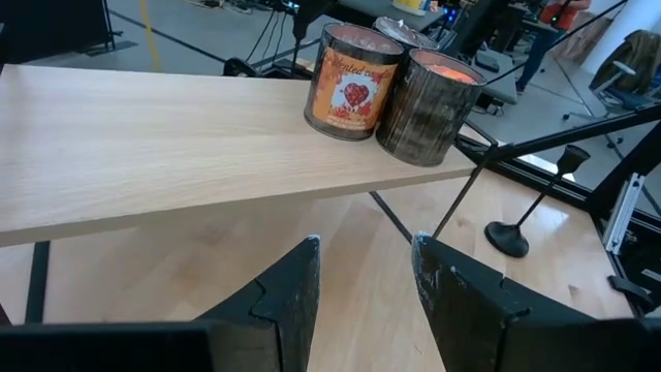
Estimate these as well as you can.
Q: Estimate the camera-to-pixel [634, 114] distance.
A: 0.561 metres
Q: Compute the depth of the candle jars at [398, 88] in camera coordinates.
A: 0.307 metres
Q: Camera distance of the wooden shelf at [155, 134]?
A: 0.256 metres
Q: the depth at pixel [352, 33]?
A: 0.319 metres
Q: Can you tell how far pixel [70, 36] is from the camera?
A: 2.283 metres
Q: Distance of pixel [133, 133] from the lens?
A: 0.250 metres
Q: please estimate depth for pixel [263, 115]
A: 0.324 metres
